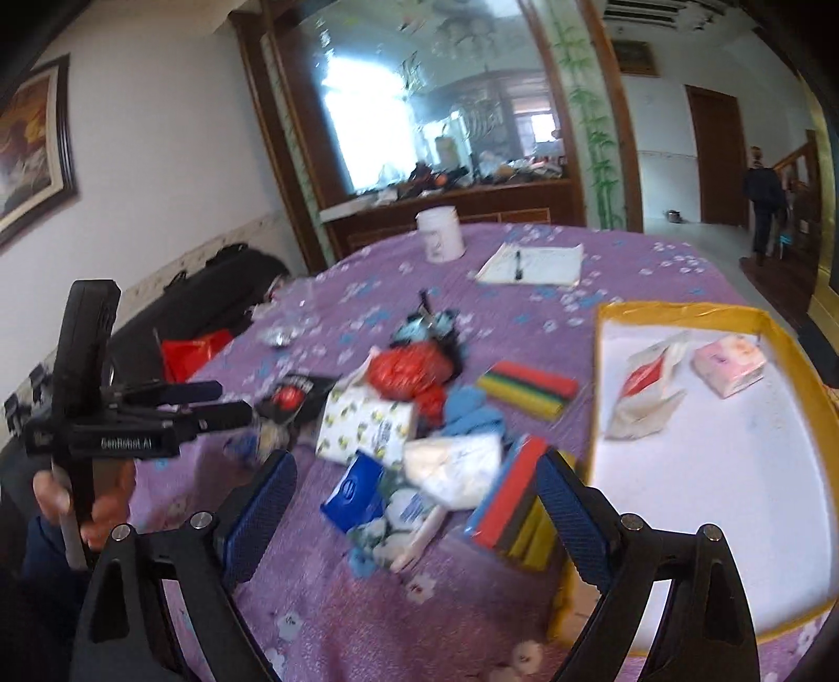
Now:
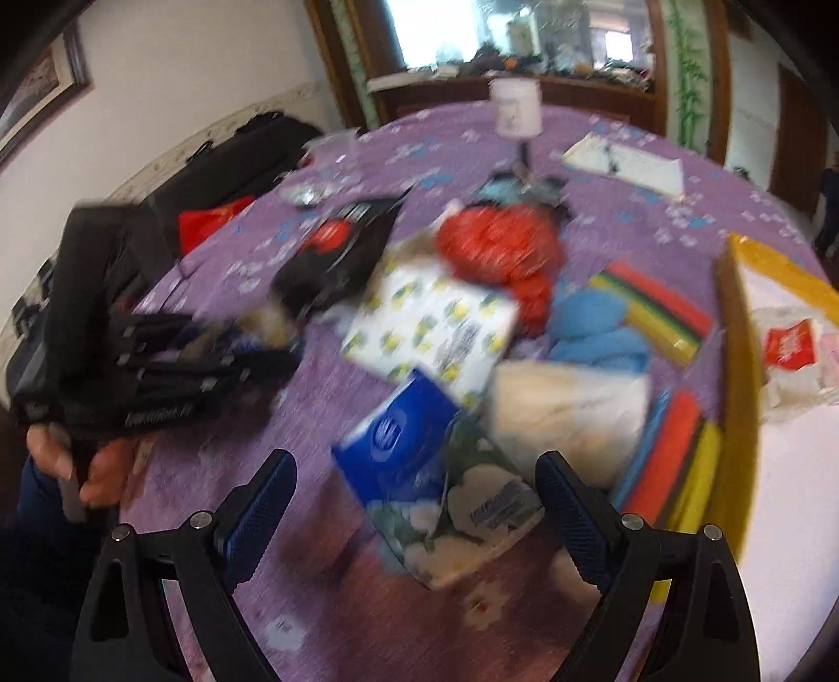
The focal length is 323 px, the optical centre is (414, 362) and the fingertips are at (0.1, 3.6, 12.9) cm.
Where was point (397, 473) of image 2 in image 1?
[358, 509]
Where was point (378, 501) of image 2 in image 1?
[352, 528]
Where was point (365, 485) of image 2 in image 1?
[342, 521]
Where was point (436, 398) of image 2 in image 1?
[374, 465]
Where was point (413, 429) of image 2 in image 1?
[363, 481]
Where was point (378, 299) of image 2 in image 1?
[332, 417]
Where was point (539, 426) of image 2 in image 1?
[432, 475]
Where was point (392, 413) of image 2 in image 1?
[350, 477]
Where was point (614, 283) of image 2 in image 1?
[496, 377]
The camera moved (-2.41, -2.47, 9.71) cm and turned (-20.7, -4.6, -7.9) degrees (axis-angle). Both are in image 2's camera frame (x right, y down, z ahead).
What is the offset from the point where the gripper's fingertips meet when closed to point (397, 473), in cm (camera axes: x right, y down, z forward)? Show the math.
In image 1: (358, 509)
Lens distortion: too large to triangulate
Depth ≈ 11.2 cm
Right of the camera ≈ -0.6 cm
Down from the camera ≈ 4.0 cm
Offset = (right, down, depth) − fingertips = (-0.6, 4.0, 11.2) − (0.1, 3.6, 12.9) = (-0.7, 0.4, -1.7) cm
Between the fingers? yes
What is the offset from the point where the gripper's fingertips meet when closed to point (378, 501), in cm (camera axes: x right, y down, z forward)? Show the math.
In image 1: (352, 528)
Lens distortion: too large to triangulate
Depth ≈ 11.1 cm
Right of the camera ≈ -1.3 cm
Down from the camera ≈ 5.1 cm
Offset = (right, down, depth) − fingertips = (-1.3, 5.1, 11.1) − (0.1, 3.6, 12.9) = (-1.4, 1.5, -1.8) cm
Between the fingers? yes
